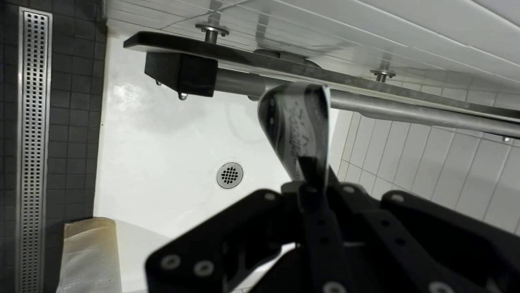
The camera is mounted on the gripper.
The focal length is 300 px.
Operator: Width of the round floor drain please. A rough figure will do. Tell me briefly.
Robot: Roughly 0.11 meters.
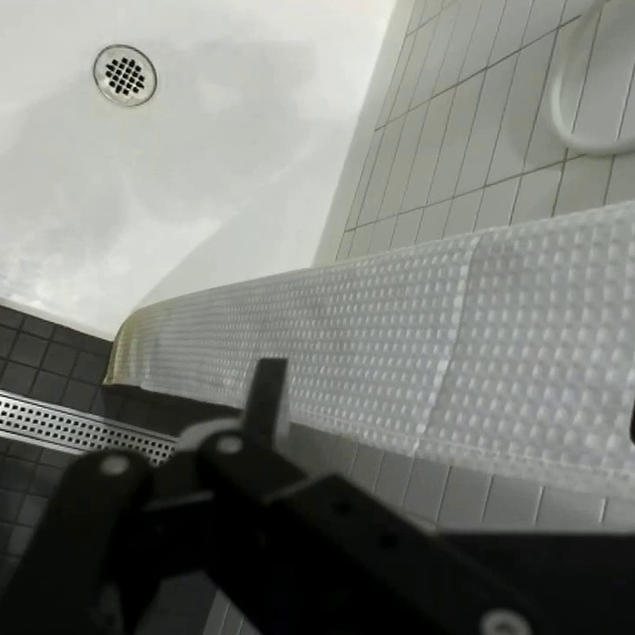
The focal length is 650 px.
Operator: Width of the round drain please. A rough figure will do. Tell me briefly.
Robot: Roughly 0.11 meters.
